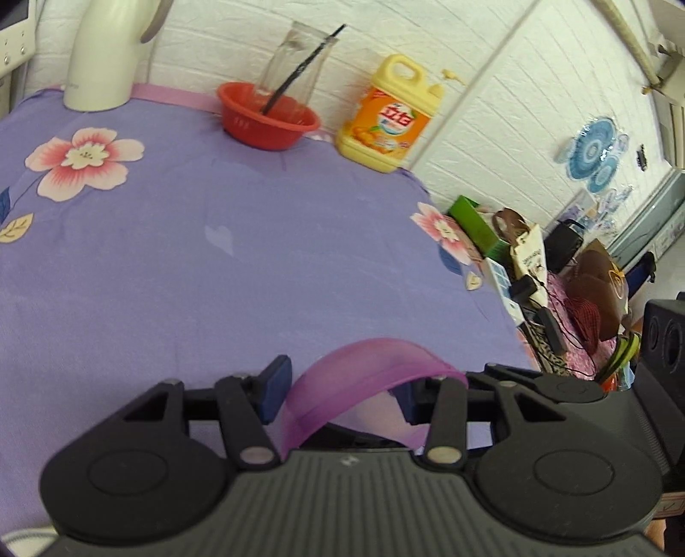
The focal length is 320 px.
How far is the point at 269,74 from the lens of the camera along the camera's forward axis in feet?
1.26

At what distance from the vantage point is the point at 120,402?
0.519 feet

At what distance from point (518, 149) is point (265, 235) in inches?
34.17

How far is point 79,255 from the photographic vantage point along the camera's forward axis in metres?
0.20

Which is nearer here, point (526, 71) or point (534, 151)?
point (526, 71)

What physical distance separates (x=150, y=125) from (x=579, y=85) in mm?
1119

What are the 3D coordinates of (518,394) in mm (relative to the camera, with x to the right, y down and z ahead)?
(51, 34, 86)

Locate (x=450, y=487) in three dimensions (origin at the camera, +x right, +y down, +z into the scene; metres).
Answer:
(0.018, 0.037, 0.048)

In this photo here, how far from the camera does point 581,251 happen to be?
142.2cm

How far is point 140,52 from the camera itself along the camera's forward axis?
31.4cm

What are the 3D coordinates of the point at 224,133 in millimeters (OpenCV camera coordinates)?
(-205, -240, 438)

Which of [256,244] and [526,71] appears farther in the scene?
[526,71]

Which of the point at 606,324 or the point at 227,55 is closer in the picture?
the point at 227,55

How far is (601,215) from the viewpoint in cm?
129.9

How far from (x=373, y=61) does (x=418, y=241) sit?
15.56 inches

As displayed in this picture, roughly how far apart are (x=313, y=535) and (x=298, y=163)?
518 mm

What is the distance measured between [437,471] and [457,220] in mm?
964

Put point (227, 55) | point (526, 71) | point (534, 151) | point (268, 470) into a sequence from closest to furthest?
point (268, 470)
point (227, 55)
point (526, 71)
point (534, 151)

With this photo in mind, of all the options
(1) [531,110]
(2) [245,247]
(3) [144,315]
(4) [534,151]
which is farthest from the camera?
(4) [534,151]

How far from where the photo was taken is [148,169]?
305 mm

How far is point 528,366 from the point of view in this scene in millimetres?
444

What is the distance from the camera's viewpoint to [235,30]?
1.340ft

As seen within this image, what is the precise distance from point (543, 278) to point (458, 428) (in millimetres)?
1076
